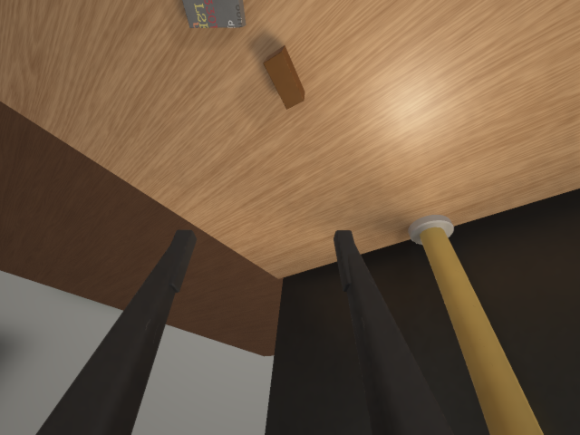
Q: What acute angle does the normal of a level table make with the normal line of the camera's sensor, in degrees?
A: 48 degrees.
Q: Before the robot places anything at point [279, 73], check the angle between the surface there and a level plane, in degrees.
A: 0 degrees.
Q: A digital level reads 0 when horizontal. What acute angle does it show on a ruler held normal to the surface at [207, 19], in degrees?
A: 90 degrees.
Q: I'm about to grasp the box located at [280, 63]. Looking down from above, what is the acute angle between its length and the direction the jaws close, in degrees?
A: 61 degrees.
